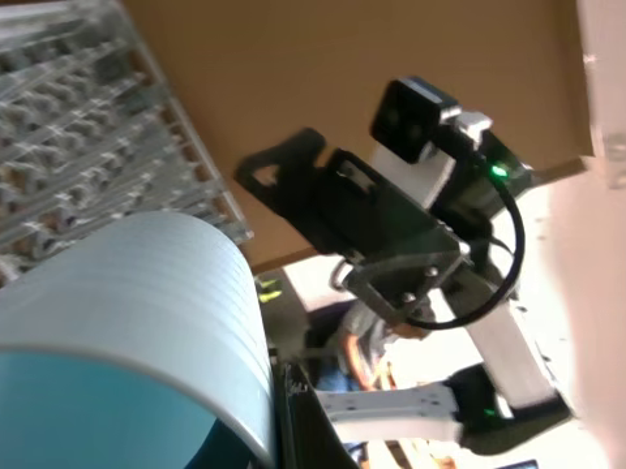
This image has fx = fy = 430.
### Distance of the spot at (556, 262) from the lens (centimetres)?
Close to 340.1cm.

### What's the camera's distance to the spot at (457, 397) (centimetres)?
Around 51.6cm.

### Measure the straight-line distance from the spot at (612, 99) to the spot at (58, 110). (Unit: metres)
They're about 3.320m apart.

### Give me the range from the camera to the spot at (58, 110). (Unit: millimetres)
The depth is 515mm.

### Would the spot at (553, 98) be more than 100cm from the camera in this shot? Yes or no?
no

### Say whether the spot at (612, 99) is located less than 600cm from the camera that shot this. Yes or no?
yes

